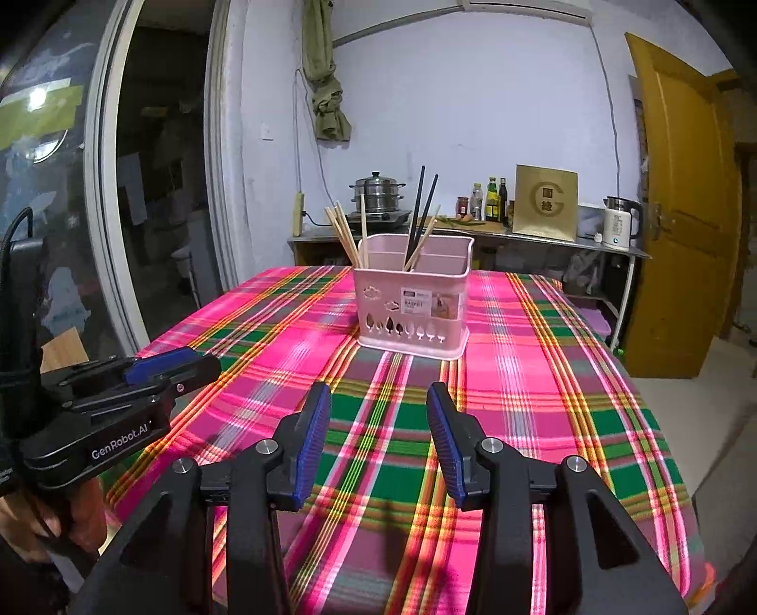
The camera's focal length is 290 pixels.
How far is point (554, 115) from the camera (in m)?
1.097
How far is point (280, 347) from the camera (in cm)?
40.1
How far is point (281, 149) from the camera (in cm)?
125.2
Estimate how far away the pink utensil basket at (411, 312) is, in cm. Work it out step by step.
Physical span: about 13.8 cm
Edge pixels: (355, 293), (466, 298)
Apparent span = sqrt((466 - 355)^2 + (298 - 293)^2) = 111 px
Distance from the camera = focal length * physical span / apparent span = 290 * 13.8 / 111 = 36.1 cm
